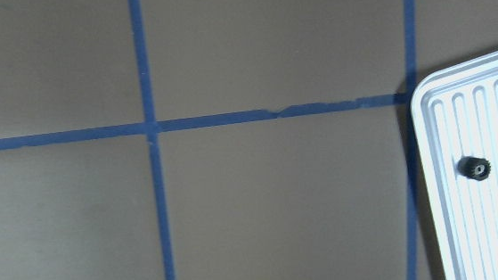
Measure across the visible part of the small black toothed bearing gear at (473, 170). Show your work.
Physical size ≈ 2.1 cm
Edges: (473, 179), (475, 156)
Size in the image = sqrt((475 - 473)^2 + (179 - 156)^2) = 23 px
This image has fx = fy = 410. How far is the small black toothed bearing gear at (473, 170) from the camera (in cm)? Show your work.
Distance from the camera = focal length * physical size / size in the image = 410 * 2.1 / 23 = 37.4 cm
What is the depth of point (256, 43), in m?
0.37
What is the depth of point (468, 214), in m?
0.41
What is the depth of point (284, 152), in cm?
38.9
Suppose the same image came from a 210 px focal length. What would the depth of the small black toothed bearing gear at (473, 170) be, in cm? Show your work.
Distance from the camera = focal length * physical size / size in the image = 210 * 2.1 / 23 = 19.2 cm
